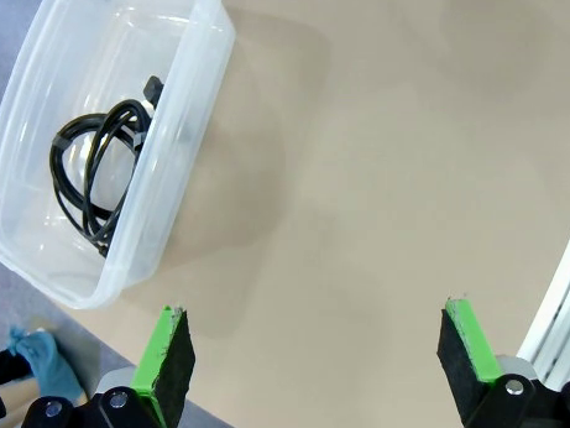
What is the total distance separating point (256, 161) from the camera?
1.458 ft

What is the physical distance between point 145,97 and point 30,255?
212 mm

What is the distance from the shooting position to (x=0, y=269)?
1.730 m

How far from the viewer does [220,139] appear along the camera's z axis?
17.96 inches

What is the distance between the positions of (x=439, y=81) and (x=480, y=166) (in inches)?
3.58

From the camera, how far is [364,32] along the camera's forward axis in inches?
16.50

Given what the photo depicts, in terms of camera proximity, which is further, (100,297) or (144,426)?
(100,297)

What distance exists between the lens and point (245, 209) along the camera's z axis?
44.6 centimetres

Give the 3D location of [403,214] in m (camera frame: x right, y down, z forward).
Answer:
(0.110, 0.001, 0.405)

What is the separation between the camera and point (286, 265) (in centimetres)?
43.3

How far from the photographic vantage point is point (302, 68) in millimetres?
435

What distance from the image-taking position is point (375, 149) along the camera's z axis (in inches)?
16.28

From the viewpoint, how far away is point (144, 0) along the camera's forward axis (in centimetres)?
45.2

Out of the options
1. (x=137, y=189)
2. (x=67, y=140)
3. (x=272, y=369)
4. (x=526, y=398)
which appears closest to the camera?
(x=526, y=398)

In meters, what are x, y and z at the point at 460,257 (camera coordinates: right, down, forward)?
(0.161, 0.041, 0.390)

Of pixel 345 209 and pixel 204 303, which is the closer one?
pixel 345 209

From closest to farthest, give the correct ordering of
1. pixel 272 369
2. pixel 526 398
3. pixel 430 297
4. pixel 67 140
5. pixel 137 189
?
pixel 526 398 < pixel 137 189 < pixel 430 297 < pixel 272 369 < pixel 67 140

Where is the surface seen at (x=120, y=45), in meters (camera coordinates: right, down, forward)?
(-0.197, -0.197, 0.481)

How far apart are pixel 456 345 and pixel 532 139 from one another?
0.334m

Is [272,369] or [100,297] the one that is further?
[272,369]

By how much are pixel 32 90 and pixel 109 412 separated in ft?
1.469

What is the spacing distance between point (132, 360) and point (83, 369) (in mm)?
1348

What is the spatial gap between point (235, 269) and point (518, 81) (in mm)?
337
